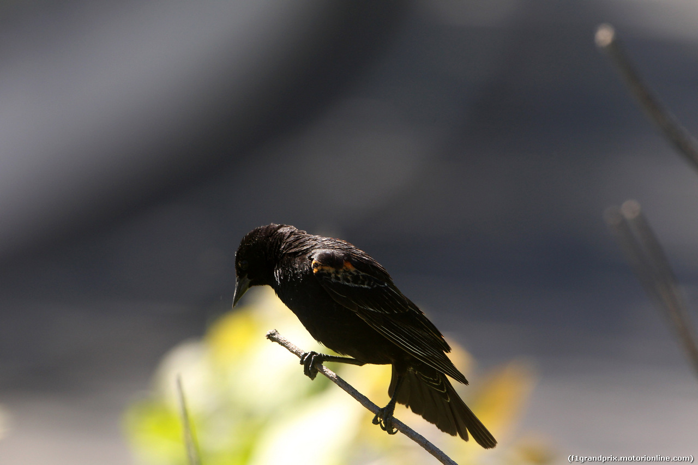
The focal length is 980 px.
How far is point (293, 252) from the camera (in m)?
0.585
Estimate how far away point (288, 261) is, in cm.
58.2
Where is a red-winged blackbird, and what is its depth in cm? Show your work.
Pixel: (358, 320)
Endpoints: (253, 230), (496, 442)
Span in the image = √((496 − 253)² + (442 − 230)²) = 322 px
Actual span ≈ 18.5 cm
Depth = focal length × actual span ÷ span in the image = 980 × 18.5 ÷ 322 = 56.3 cm
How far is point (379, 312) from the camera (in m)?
0.568
